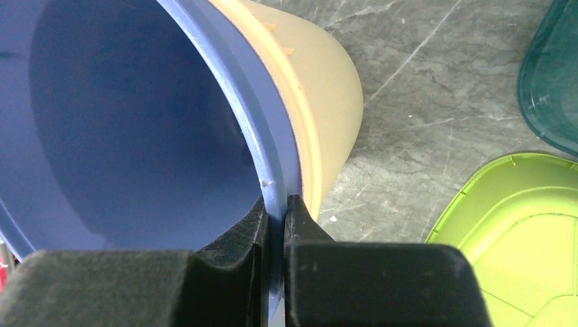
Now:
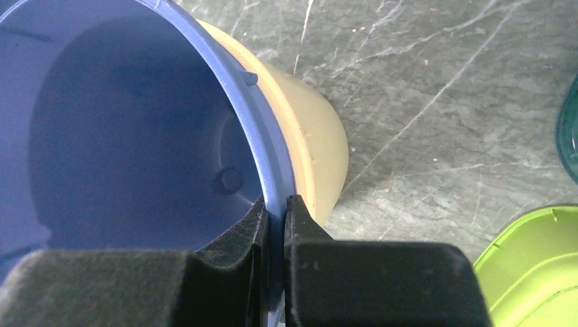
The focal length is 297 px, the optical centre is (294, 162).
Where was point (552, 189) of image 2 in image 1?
[512, 138]
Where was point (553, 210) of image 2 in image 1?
[512, 157]
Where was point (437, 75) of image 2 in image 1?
[414, 34]
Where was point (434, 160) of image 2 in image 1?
[409, 117]
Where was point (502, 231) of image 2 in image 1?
[468, 180]
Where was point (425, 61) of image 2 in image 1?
[402, 20]
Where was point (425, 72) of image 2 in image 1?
[402, 31]
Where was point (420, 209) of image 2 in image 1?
[395, 164]
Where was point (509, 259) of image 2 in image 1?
[475, 202]
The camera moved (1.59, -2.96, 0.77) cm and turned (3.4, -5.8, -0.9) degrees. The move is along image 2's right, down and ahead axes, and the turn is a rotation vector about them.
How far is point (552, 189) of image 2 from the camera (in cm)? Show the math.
In image 1: (512, 138)
Lens distortion: small
Without the rotation = (512, 138) rotated by (-3.4, 5.8, 0.9) degrees = (562, 158)
Shift in y = 158 - 189 = -31 px
Pixels from centre = 158 - 162 = -4 px
Depth = (focal length * move down - pixels from centre * move ahead) / shift = (297 * (-2.96) - (-4) * 0.77) / (-31) = (-879.12 - (-3.08)) / (-31) = -876.04 / (-31) = 28.3 cm
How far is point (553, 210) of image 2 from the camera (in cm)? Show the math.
In image 1: (512, 157)
Lens distortion: small
Without the rotation = (512, 157) rotated by (-3.4, 5.8, 0.9) degrees = (562, 179)
Shift in y = 179 - 210 = -31 px
Pixels from centre = 179 - 162 = 17 px
Depth = (focal length * move down - pixels from centre * move ahead) / shift = (297 * (-2.96) - 17 * 0.77) / (-31) = (-879.12 - 13.09) / (-31) = -892.21 / (-31) = 28.8 cm
